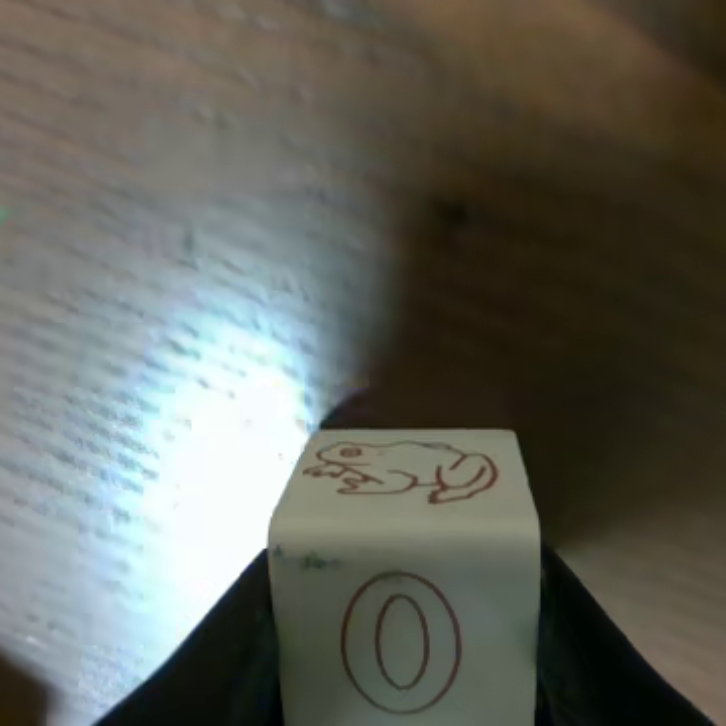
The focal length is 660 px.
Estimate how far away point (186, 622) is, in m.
0.112
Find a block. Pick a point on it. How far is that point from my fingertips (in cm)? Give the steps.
Where the fingertips would meet: pixel (393, 601), depth ≈ 9.5 cm
Block: pixel (404, 541), depth ≈ 7.3 cm
Ahead = object depth - fingertip depth = 7.3 - 9.5 = -2.2 cm
Right of the fingertips ≈ 0.1 cm
Down from the fingertips ≈ -1.5 cm
Total distance = √(ahead² + right² + down²) = √((-2.2)² + 0.1² + (-1.5)²) = 2.7 cm
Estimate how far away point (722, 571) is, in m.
0.101
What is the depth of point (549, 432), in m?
0.097
